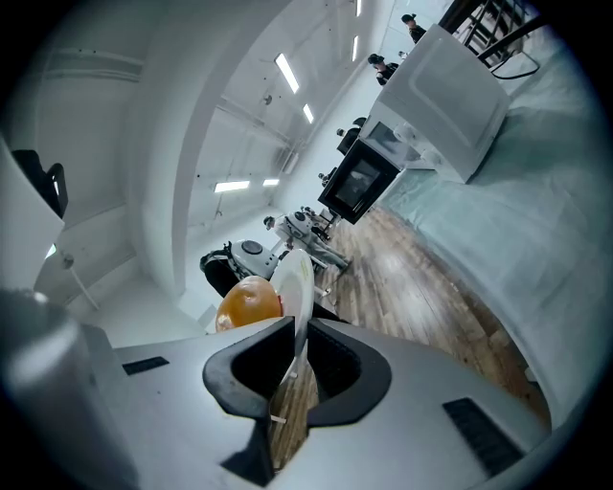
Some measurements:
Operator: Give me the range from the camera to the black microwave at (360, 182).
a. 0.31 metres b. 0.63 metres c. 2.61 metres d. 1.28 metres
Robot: b.
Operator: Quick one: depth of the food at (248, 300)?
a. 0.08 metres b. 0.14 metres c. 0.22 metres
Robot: b.
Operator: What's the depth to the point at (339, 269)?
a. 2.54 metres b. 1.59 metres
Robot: a.
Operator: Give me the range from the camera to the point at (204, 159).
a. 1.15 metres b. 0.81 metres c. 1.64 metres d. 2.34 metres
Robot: d.
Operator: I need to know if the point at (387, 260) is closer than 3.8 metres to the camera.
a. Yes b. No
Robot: a.
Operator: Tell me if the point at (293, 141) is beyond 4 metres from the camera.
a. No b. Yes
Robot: b.
